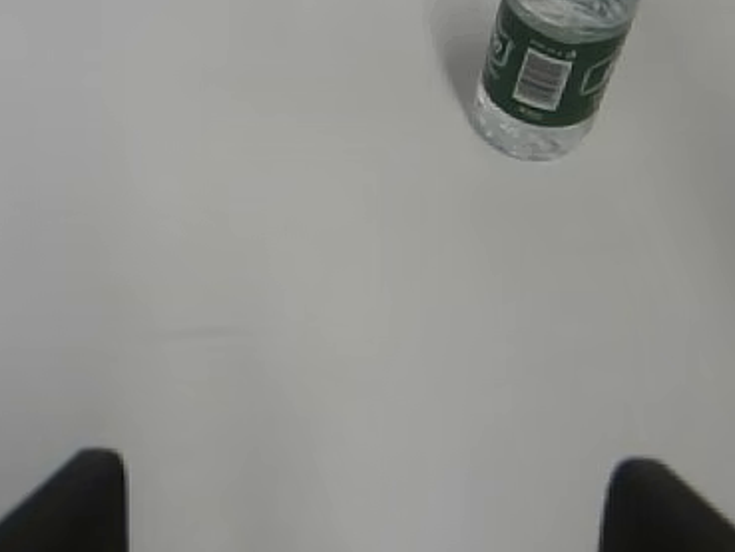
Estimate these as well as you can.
Prompt: What distance separates point (730,413) from the camera? In centimeters, please.
Response: About 39.8 centimeters

Prompt: Of point (156,36) and point (538,351), is the latter farther from the camera?
Response: No

Prompt: Please determine whether point (473,26) is closer to the camera than point (176,274).
Response: No

